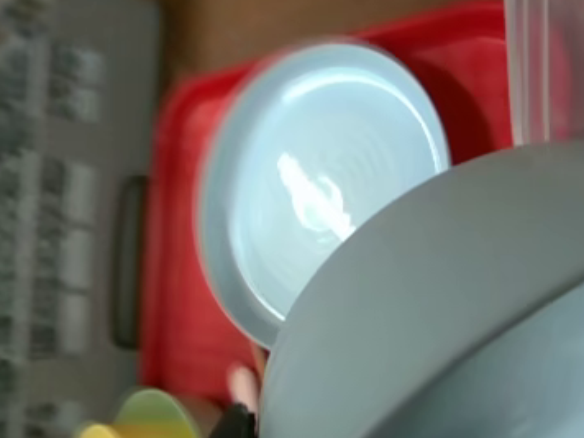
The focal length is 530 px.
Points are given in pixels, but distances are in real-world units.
[INFO] distance the spot at pixel (92, 371) to the spot at pixel (86, 30): 27.4 cm
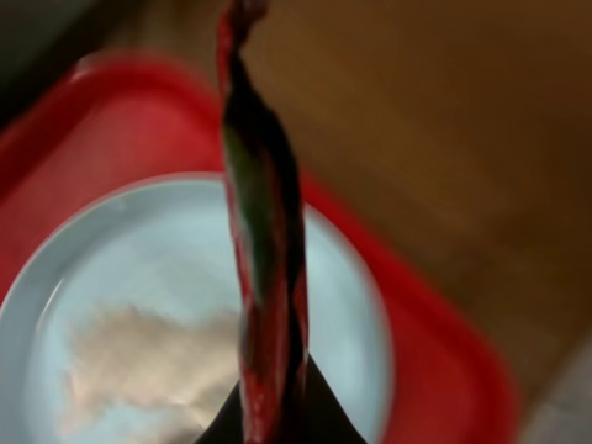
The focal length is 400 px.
[INFO] distance the spot at pixel (156, 326) to the spot at pixel (576, 54): 27.9 cm
